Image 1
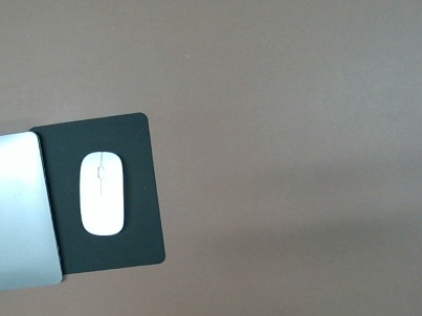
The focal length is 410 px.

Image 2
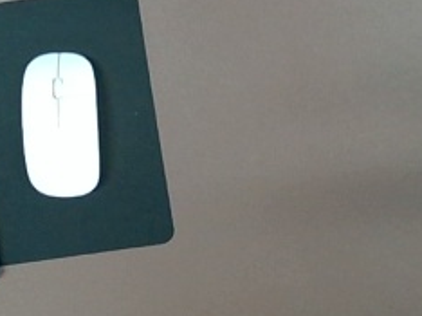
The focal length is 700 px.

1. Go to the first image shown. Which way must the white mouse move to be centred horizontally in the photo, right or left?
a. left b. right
b
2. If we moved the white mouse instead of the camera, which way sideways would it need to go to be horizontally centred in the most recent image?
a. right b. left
a
